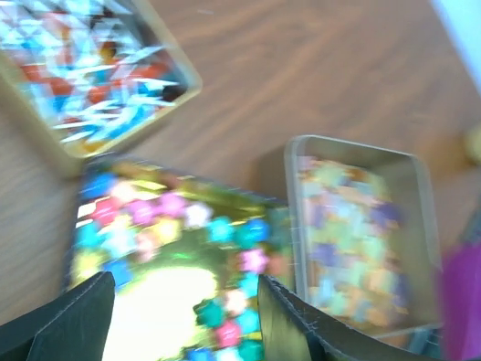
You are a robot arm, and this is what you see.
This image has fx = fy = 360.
Work out how far the gripper fingertips are from the gummy tin @ (402, 175).
Close to 355 millimeters.
